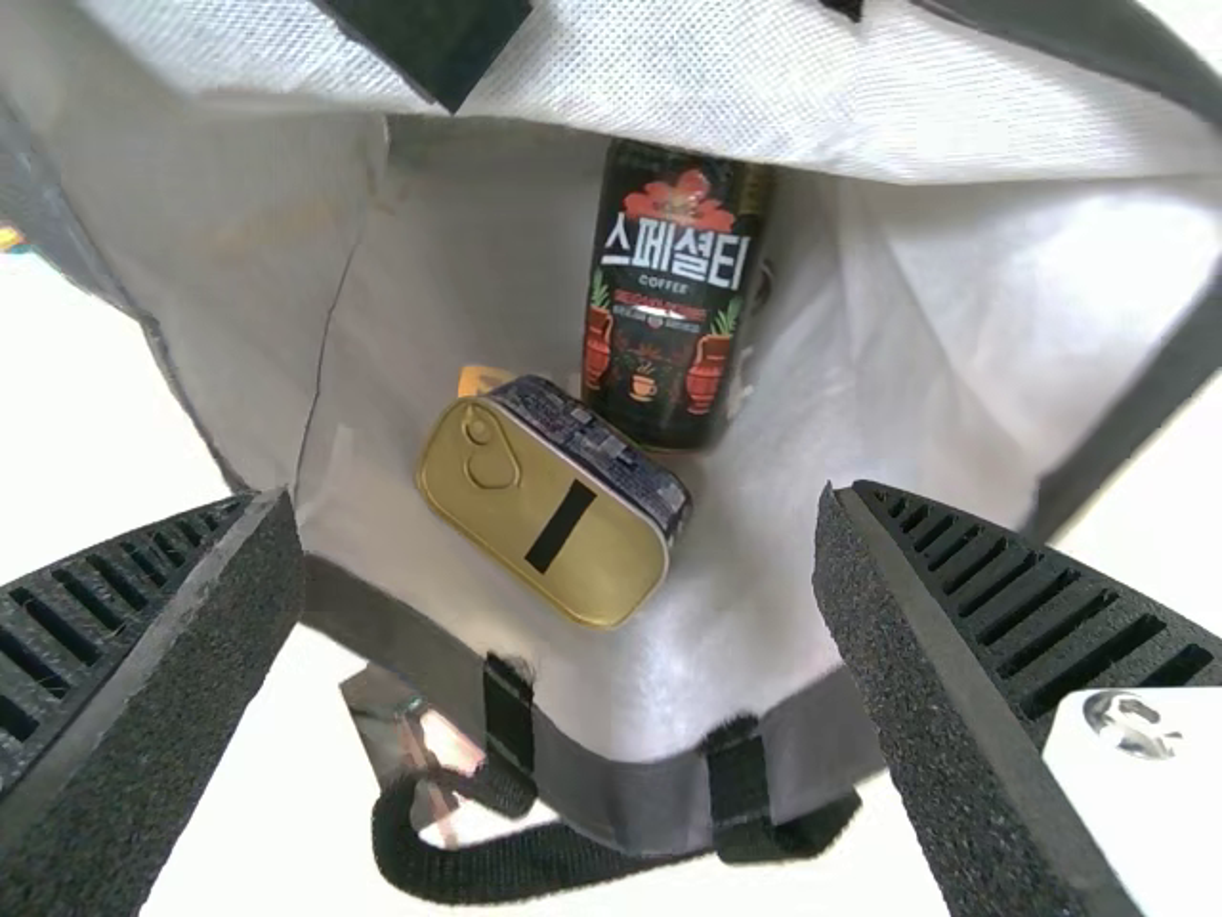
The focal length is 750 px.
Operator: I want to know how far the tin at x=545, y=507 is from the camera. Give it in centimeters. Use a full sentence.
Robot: Measured from the camera, the tin at x=545, y=507 is 27.9 centimeters away.
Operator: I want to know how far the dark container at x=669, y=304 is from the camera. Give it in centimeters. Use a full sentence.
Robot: Measured from the camera, the dark container at x=669, y=304 is 29.0 centimeters away.
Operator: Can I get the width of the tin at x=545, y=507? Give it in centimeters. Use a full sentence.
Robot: The tin at x=545, y=507 is roughly 7.0 centimeters across.
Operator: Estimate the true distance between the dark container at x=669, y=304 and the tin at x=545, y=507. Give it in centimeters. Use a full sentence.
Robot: The 3D distance between the dark container at x=669, y=304 and the tin at x=545, y=507 comes to 9.1 centimeters.
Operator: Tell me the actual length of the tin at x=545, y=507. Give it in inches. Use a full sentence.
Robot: Physically, the tin at x=545, y=507 is about 4.0 inches in length.
